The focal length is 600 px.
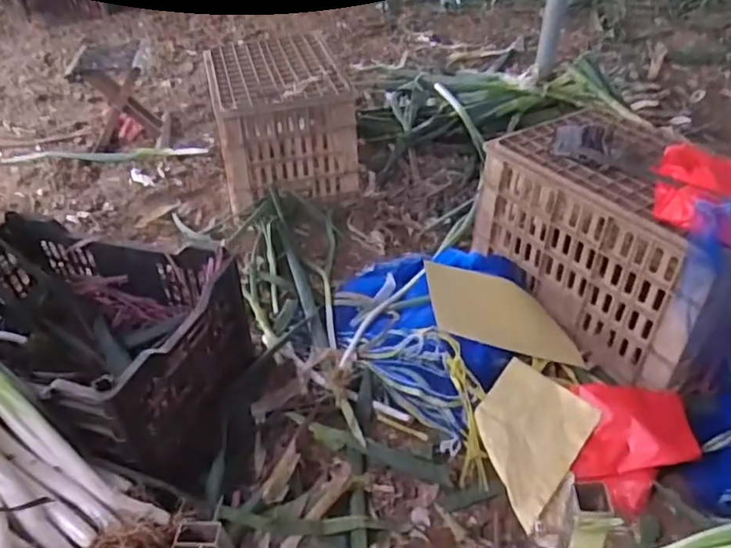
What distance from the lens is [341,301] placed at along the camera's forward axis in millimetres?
1245

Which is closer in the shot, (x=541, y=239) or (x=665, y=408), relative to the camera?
(x=665, y=408)

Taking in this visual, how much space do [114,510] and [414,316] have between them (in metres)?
0.600

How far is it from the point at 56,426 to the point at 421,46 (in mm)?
2083

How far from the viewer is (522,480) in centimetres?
90.7

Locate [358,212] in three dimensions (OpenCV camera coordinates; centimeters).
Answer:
(-1.8, -15.1, 148.8)

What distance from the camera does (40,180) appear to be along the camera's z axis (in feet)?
5.405

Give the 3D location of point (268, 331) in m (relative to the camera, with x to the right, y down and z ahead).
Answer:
(-0.191, 0.114, 1.179)

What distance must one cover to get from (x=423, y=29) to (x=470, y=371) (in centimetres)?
198.8

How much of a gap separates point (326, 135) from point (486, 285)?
605 mm

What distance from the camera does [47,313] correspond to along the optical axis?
1104 millimetres

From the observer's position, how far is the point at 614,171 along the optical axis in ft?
3.520

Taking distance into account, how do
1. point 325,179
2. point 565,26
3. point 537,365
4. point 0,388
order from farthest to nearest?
1. point 565,26
2. point 325,179
3. point 537,365
4. point 0,388

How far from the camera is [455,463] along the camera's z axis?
959 mm

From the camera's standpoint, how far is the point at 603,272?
3.398 ft

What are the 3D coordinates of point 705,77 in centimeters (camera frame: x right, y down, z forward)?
(117.8, -68.1, 213.4)

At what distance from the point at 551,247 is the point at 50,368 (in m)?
0.886

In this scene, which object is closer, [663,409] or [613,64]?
[663,409]

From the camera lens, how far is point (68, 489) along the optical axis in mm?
741

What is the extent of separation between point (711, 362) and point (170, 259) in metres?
0.932

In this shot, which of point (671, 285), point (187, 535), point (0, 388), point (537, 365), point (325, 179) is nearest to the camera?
point (187, 535)

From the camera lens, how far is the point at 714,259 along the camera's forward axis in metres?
0.859

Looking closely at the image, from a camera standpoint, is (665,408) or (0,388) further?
(665,408)
